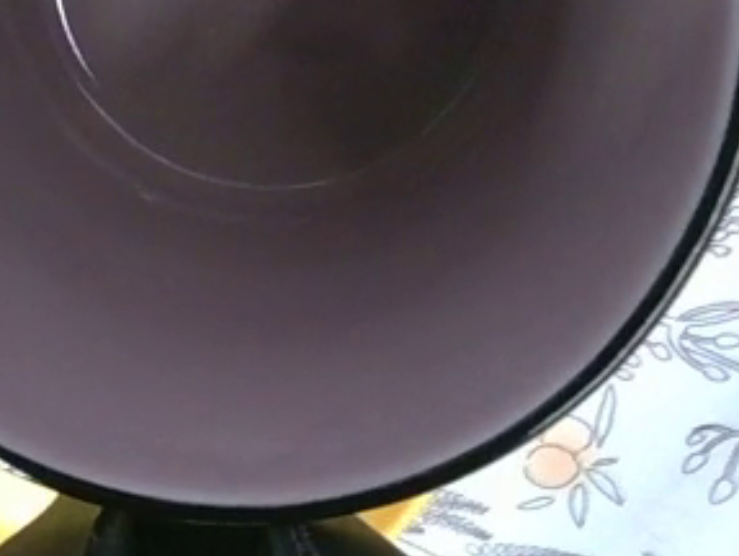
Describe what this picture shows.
A close view into a round, purple-grey vessel with a dark rim, above a white cloth printed with leaves and orange fruit.
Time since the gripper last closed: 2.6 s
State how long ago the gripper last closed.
2.6 s
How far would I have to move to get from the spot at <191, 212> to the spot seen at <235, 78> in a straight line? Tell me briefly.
About 1.9 cm.
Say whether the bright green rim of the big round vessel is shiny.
The rim is black, not green.
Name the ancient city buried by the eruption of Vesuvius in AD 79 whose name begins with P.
Pompeii.
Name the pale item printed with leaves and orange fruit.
A patterned cloth.
